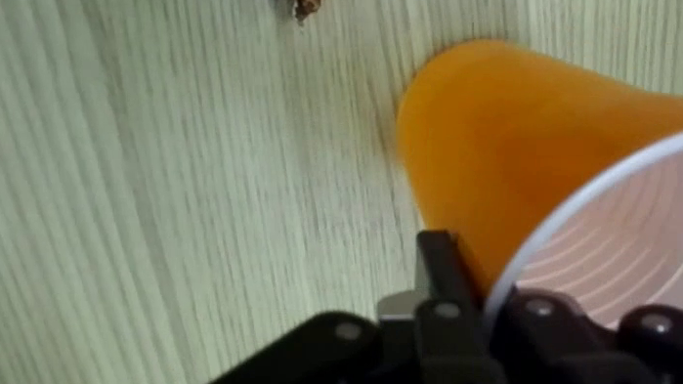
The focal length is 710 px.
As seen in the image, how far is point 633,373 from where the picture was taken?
100 mm

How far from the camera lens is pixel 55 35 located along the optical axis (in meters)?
0.21

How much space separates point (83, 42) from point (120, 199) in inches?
2.03

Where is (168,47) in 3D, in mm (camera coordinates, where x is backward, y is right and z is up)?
(-217, -53, 44)

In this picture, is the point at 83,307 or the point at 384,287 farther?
the point at 384,287

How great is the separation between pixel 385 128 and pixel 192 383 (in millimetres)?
120

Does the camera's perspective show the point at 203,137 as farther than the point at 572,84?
Yes

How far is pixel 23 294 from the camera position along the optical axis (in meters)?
0.24

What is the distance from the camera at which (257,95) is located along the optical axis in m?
0.23

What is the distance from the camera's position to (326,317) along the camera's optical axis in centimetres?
12.4

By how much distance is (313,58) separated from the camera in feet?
0.75

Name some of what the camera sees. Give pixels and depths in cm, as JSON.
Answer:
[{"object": "orange cup", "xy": [508, 142], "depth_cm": 16.1}]

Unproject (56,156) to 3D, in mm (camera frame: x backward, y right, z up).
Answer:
(-221, -89, 11)

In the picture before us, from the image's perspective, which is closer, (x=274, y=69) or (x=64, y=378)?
(x=274, y=69)

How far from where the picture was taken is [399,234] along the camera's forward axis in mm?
263

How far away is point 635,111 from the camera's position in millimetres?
143

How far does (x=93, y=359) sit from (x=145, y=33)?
0.12 meters
